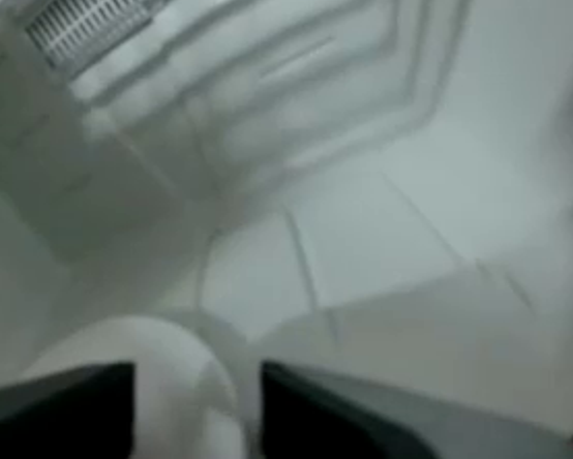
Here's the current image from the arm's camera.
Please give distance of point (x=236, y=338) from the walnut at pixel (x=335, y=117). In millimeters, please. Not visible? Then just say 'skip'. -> skip
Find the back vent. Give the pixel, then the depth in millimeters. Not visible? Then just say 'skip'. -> (x=79, y=7), 144 millimetres
